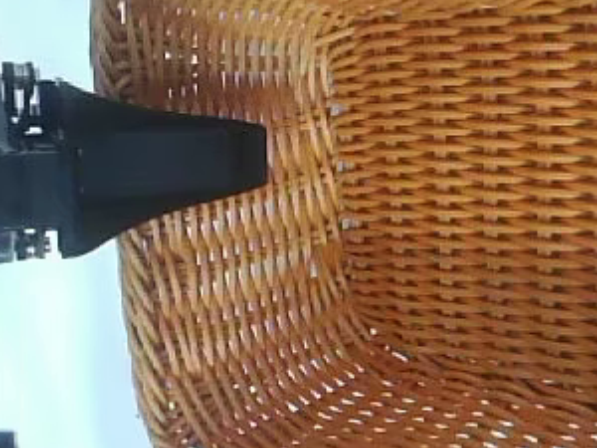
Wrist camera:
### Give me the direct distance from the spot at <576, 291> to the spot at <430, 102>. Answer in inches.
3.2 in

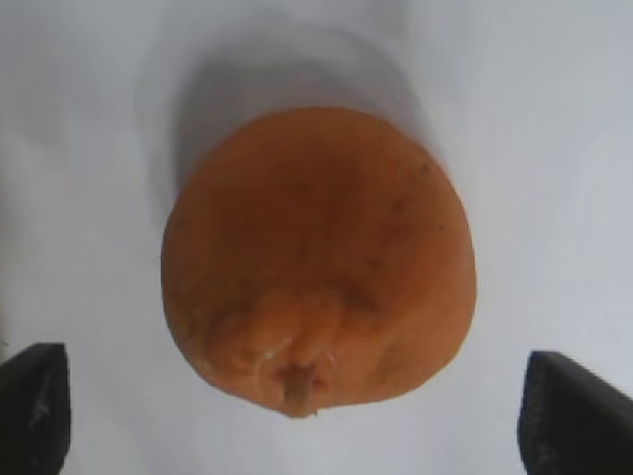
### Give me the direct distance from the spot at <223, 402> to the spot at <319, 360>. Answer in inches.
4.2 in

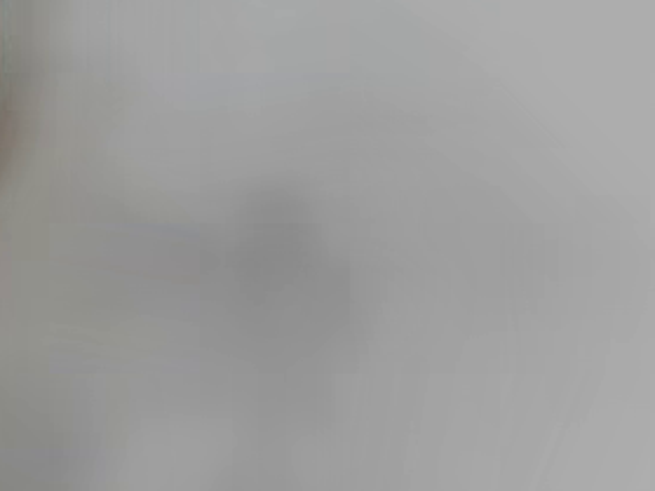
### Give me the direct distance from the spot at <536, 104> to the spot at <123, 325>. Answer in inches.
7.1 in

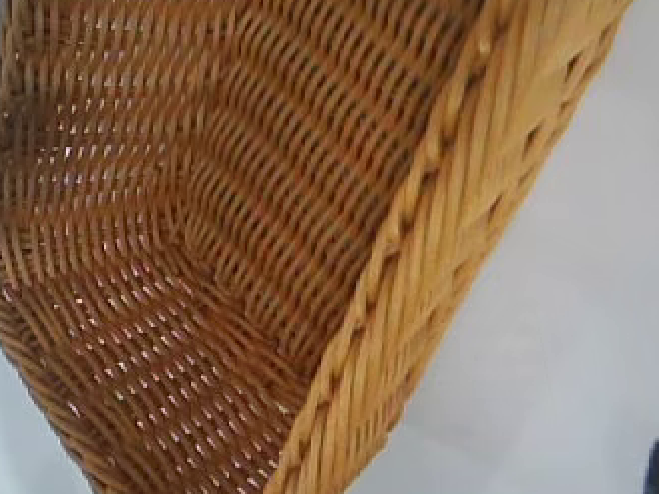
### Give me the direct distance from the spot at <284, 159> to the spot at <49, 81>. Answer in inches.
3.4 in

